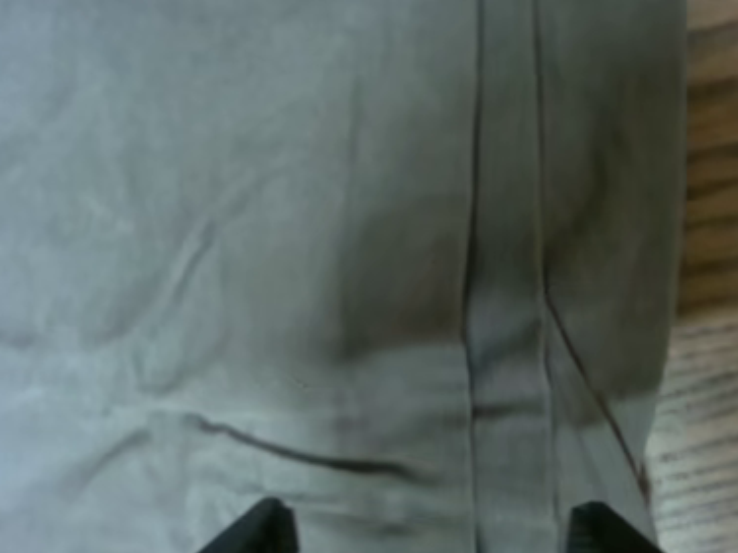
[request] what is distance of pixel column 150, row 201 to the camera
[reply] Close to 127 millimetres.
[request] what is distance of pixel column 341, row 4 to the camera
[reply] Close to 107 millimetres.
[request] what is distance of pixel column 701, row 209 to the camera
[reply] Close to 100 millimetres.
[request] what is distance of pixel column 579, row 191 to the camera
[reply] Close to 99 millimetres.
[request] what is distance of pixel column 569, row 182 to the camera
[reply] Close to 99 millimetres.
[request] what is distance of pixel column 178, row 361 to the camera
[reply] Close to 133 millimetres.
